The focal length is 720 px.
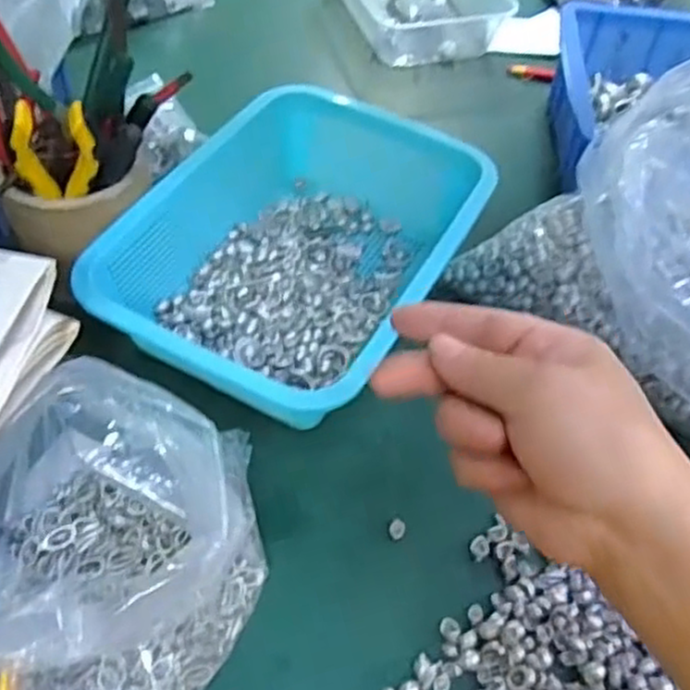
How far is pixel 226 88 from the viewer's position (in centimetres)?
69.5

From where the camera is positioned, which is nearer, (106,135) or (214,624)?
(214,624)

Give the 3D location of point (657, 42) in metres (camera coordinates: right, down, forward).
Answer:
(0.283, -0.274, 0.671)

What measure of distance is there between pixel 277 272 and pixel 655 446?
332 millimetres

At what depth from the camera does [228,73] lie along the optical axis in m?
0.713

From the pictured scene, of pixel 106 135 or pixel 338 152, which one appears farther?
pixel 338 152

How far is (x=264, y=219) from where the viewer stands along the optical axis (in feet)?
1.849

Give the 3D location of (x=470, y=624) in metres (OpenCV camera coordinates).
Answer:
(0.068, 0.152, 0.386)

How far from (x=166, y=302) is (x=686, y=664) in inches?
14.93

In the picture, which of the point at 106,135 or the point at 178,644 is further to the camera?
the point at 106,135

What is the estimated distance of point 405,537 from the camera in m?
0.418

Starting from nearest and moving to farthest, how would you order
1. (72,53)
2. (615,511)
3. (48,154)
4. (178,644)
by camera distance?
(615,511), (178,644), (48,154), (72,53)

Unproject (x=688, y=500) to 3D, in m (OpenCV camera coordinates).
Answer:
(0.115, 0.052, 0.242)

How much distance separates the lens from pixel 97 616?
0.345 metres

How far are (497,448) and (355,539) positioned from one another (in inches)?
6.76

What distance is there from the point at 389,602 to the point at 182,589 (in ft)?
0.371

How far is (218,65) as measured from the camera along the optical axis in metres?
0.724

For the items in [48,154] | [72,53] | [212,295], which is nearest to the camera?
[48,154]

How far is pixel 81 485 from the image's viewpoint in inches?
15.19

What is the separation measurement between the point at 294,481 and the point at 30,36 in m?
0.362

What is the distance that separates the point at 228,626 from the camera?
0.369 metres

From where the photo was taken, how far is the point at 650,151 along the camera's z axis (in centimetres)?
40.0

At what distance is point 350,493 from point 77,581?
0.163 m
